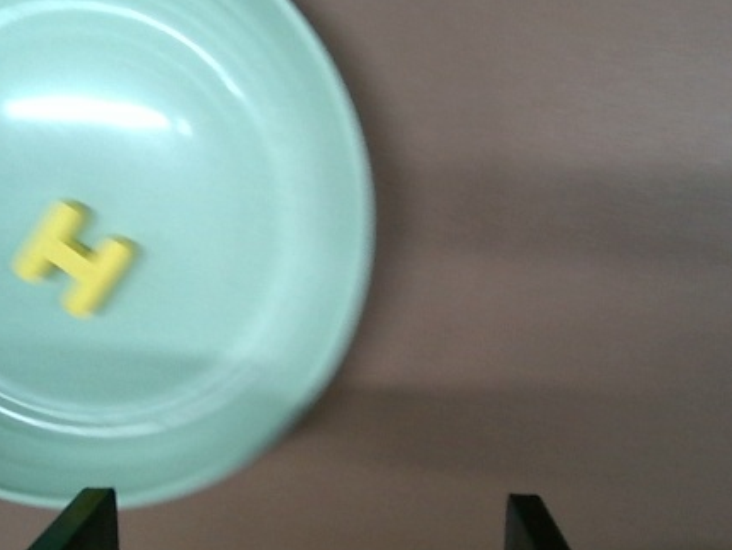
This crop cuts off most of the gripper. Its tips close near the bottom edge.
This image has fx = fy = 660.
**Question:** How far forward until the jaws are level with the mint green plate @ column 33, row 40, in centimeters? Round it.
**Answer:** 6 centimeters

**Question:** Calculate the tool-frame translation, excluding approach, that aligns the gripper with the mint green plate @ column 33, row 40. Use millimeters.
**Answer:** left 95 millimeters and up 135 millimeters

